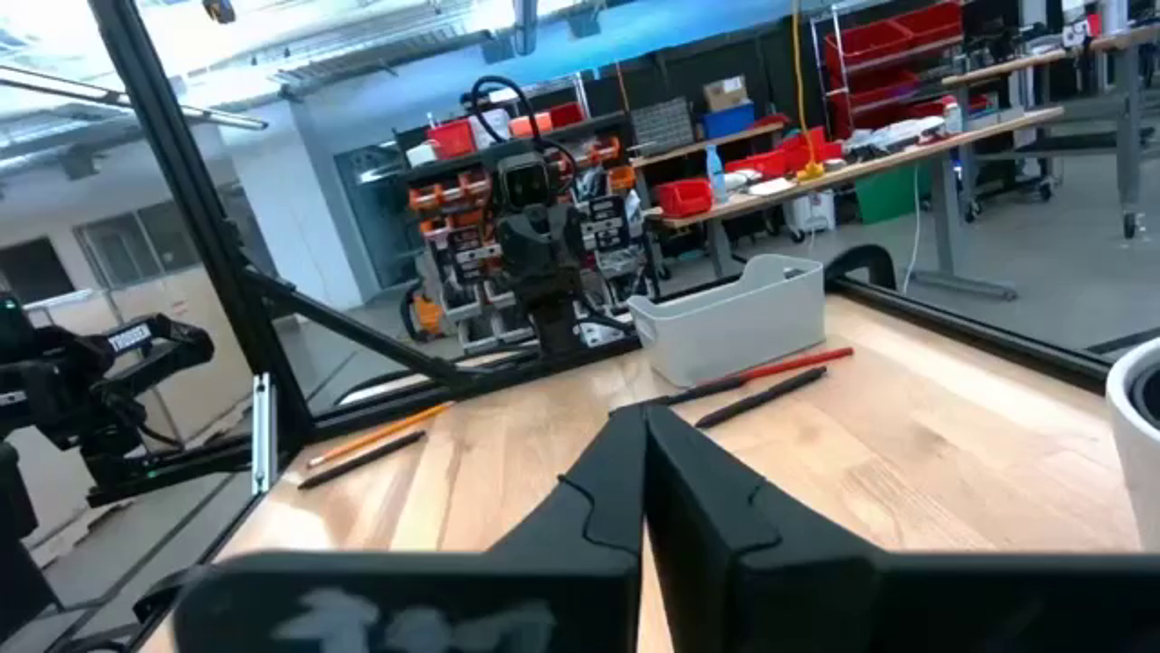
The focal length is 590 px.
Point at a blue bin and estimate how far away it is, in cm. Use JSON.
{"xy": [731, 120], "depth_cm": 415.0}
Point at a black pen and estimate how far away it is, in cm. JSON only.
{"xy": [807, 378], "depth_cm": 54.9}
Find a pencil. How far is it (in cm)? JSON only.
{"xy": [417, 418], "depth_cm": 73.4}
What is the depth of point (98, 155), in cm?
420.6
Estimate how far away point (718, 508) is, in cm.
6.6
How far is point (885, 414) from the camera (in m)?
0.461
